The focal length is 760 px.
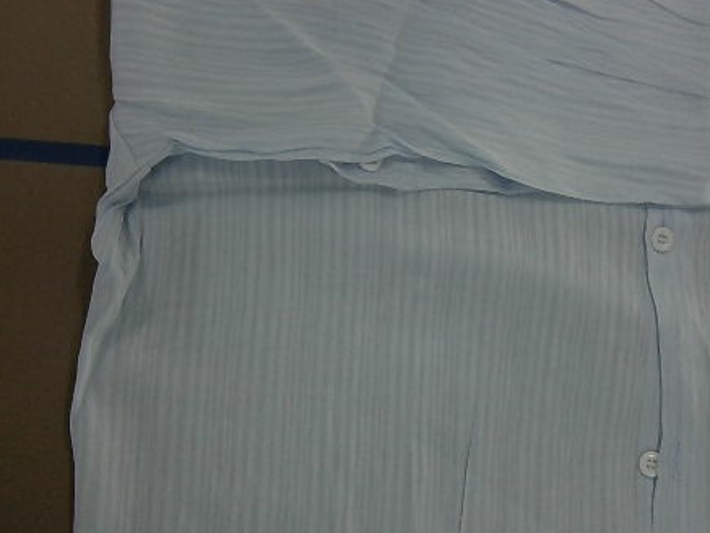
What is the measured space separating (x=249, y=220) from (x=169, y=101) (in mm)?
66

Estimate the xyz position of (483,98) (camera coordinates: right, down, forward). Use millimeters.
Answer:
(64, -84, 375)

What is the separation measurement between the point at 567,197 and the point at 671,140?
6.7 centimetres

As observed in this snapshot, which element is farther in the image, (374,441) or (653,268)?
(653,268)

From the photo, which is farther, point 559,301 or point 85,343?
point 559,301

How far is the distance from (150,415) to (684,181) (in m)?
0.284

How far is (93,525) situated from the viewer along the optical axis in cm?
32.2

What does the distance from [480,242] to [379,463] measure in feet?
0.376

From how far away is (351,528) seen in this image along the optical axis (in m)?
0.334

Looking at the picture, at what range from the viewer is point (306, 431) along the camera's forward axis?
1.113ft

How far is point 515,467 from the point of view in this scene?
1.137ft

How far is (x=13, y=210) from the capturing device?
1.121 feet

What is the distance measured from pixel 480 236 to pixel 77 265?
0.604ft

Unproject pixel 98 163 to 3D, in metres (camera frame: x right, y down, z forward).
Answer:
(-0.115, -0.046, 0.350)

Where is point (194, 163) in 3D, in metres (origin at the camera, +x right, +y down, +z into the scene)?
(-0.073, -0.047, 0.354)

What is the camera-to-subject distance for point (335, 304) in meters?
0.350

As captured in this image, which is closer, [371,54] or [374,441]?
[374,441]

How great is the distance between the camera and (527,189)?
367 millimetres

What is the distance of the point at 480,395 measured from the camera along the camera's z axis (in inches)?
13.81

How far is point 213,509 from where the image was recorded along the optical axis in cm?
32.9

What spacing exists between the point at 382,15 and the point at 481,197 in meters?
0.103
